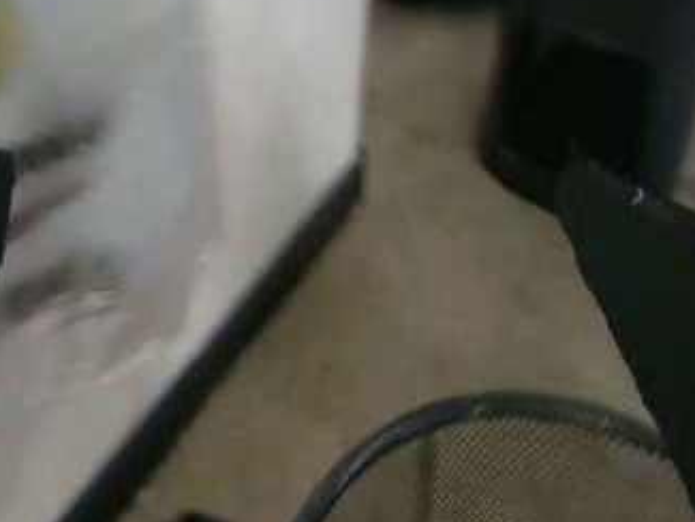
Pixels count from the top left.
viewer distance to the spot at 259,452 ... 62 centimeters
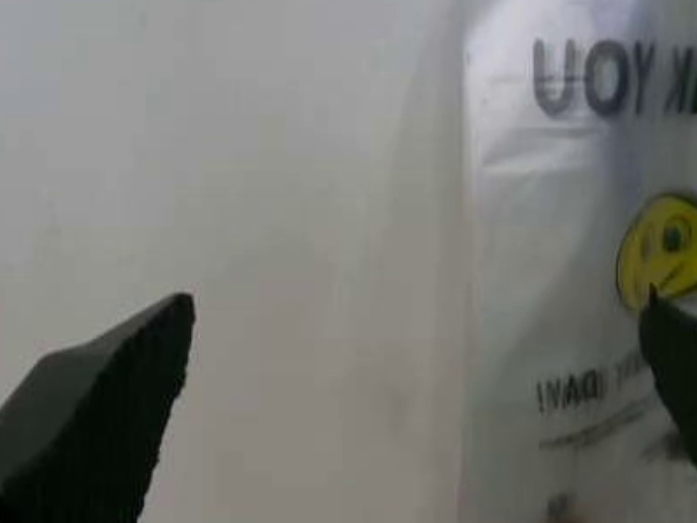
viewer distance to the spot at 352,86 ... 33 centimeters
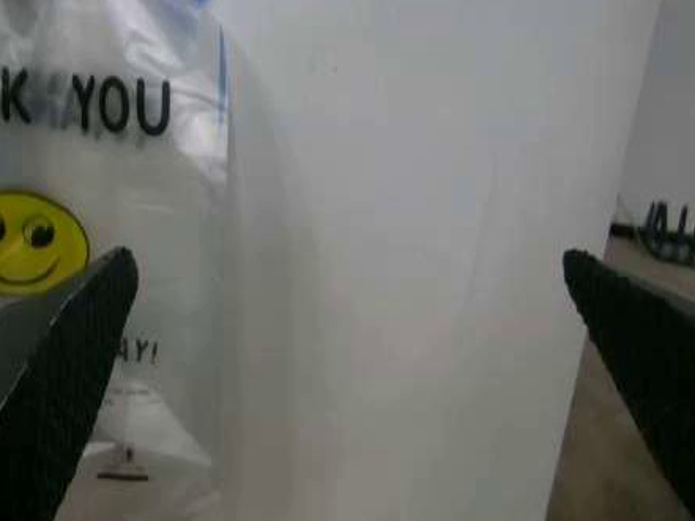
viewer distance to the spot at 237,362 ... 42 centimeters
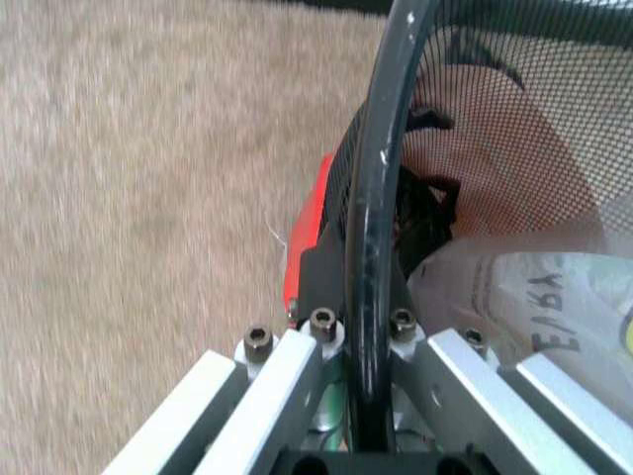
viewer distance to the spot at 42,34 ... 33 centimeters
